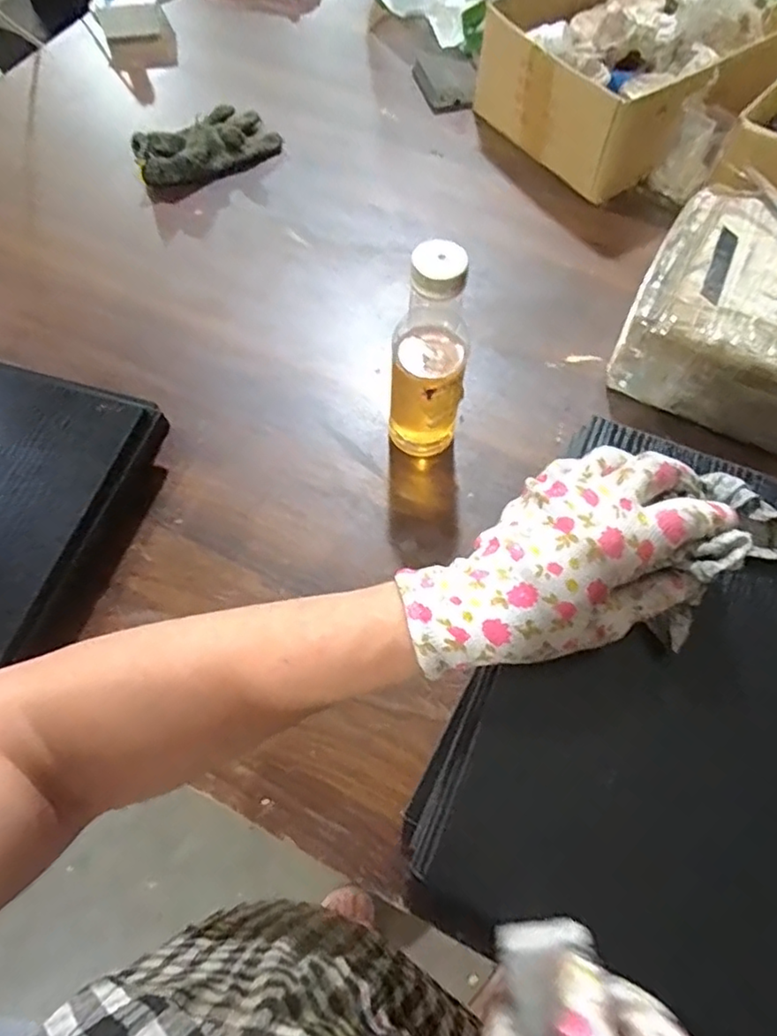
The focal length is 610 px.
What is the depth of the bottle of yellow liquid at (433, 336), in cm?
51.6
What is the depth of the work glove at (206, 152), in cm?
76.4
